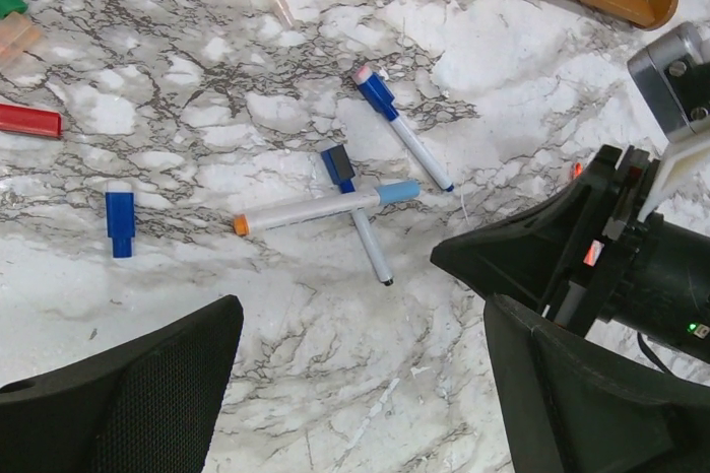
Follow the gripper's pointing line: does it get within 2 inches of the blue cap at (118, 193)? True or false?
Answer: False
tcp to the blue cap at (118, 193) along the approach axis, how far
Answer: 3.4 inches
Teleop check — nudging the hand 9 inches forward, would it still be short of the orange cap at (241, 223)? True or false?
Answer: False
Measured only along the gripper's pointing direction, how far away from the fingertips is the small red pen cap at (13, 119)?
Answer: 3.7 inches
